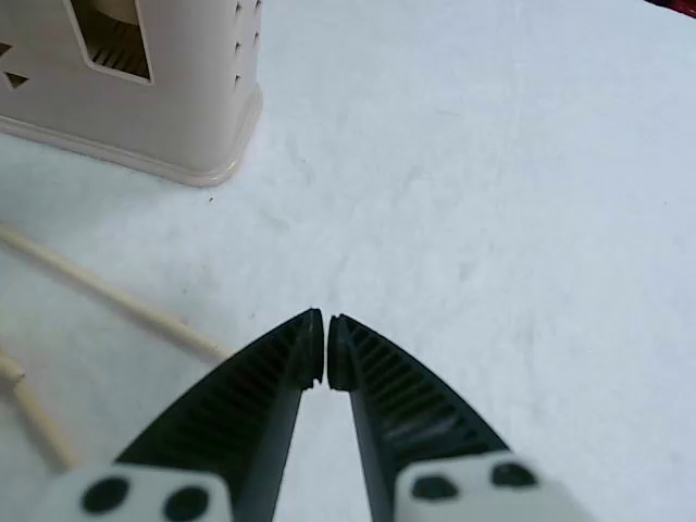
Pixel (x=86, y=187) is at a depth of 22 centimetres.
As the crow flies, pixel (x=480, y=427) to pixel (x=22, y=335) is 18 centimetres.
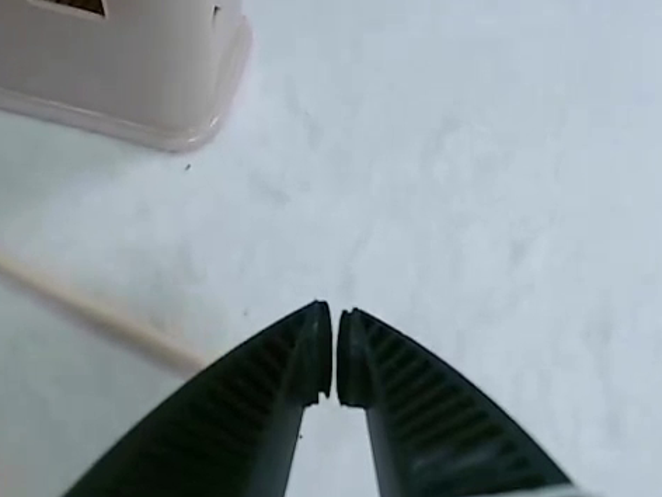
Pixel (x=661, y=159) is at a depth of 26 centimetres.
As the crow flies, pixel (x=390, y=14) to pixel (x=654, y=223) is 14 centimetres.
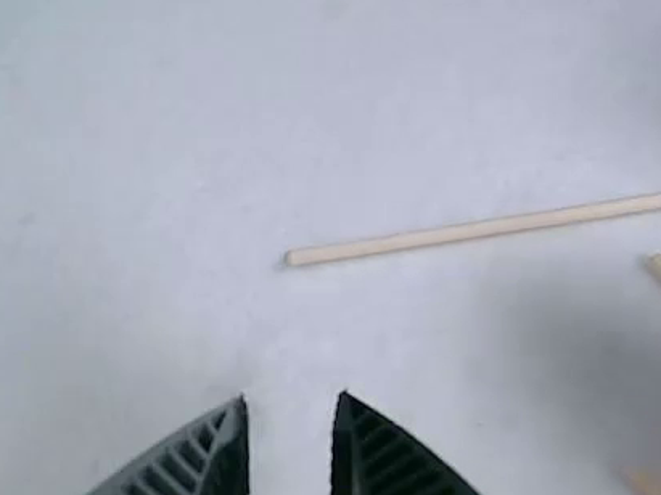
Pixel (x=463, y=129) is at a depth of 28 centimetres.
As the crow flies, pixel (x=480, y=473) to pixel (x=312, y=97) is 17 centimetres.
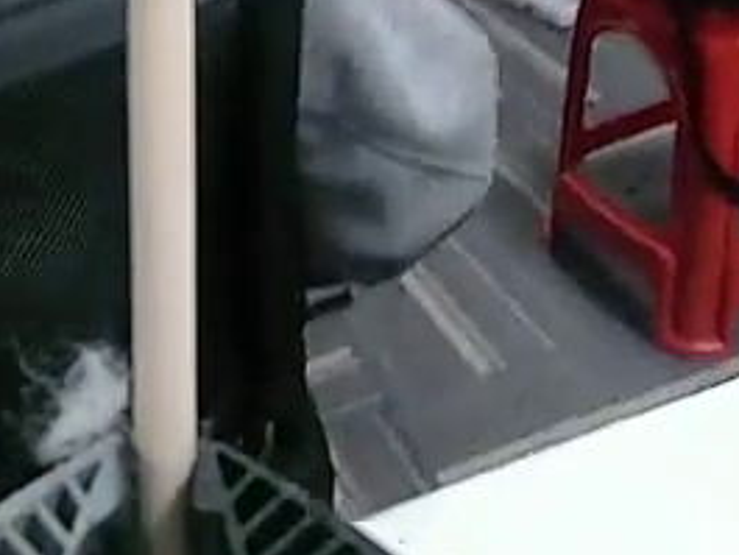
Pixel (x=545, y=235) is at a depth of 173 centimetres.
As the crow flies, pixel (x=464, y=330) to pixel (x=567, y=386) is 16 centimetres.
